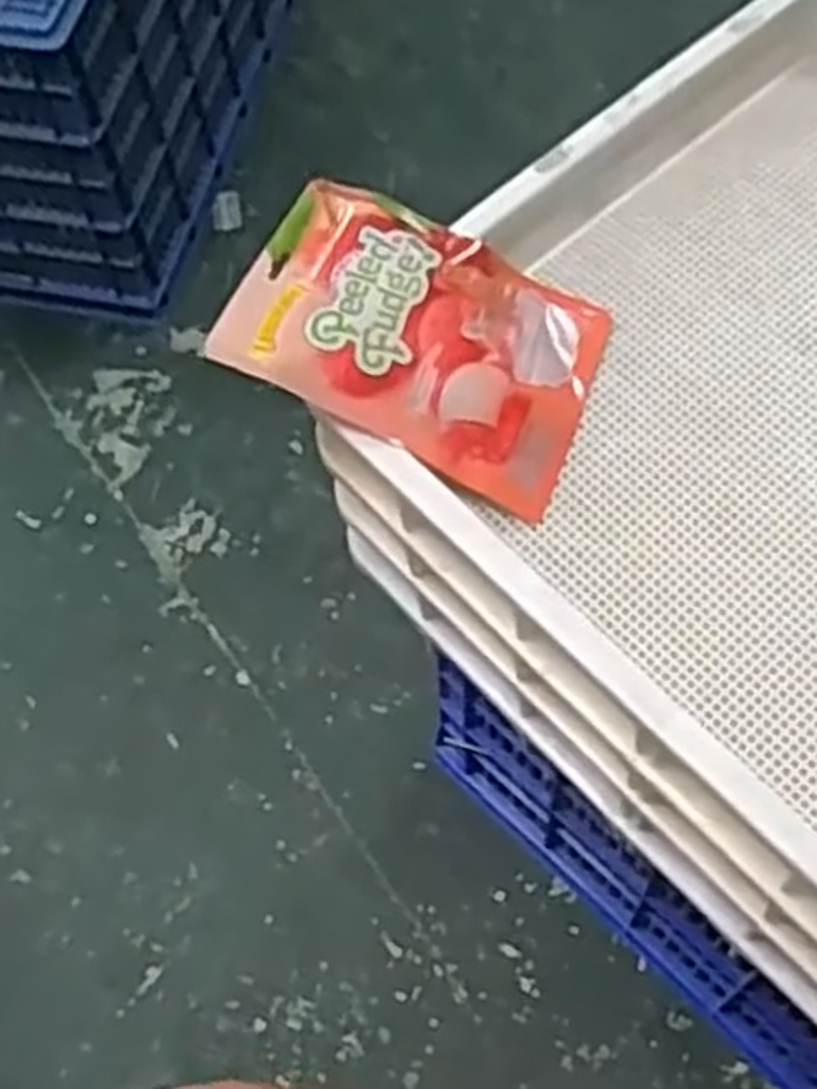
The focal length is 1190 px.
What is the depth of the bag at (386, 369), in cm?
71.0
